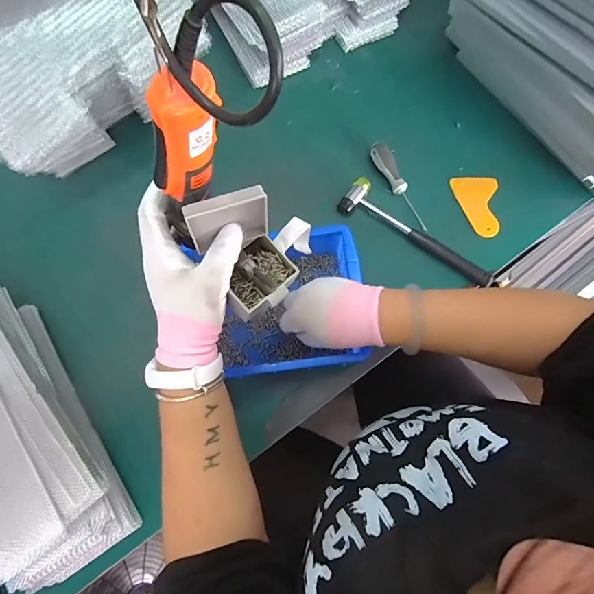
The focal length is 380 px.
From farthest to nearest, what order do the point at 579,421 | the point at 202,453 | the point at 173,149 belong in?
the point at 202,453 > the point at 579,421 > the point at 173,149

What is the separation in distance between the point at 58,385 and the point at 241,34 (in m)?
0.579

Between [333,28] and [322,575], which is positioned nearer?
[322,575]

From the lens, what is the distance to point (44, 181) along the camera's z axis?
61.0 centimetres

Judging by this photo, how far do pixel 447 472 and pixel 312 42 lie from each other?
0.660 metres

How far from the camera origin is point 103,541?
42.9 cm

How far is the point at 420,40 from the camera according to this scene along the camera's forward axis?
0.675 meters

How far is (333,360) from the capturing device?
45.1 centimetres

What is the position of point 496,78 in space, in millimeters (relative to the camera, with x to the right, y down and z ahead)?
(302, -330, 583)

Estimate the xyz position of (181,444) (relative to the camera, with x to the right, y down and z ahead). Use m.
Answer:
(-0.102, 0.131, 0.337)

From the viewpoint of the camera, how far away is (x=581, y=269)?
810mm

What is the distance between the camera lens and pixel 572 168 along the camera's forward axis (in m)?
0.560

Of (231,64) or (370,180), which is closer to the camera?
(370,180)

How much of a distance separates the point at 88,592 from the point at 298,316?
79.9 centimetres

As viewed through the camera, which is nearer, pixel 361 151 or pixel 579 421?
pixel 579 421

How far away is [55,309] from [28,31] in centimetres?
35.5

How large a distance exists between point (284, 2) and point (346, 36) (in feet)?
0.431

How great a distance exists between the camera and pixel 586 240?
2.639ft

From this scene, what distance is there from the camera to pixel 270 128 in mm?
661

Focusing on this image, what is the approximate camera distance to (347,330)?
414 mm

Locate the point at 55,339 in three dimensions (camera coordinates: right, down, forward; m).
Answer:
(-0.360, 0.064, 0.575)

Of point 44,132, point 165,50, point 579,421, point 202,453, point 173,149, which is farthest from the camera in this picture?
point 44,132

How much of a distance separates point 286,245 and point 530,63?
0.443 meters
